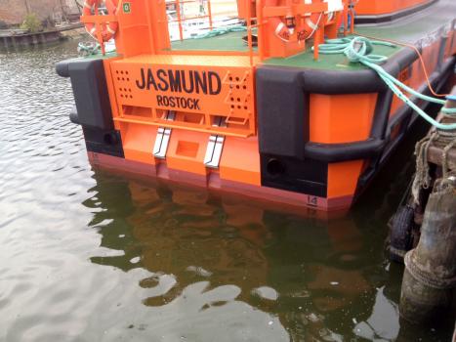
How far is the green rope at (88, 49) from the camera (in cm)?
584.0
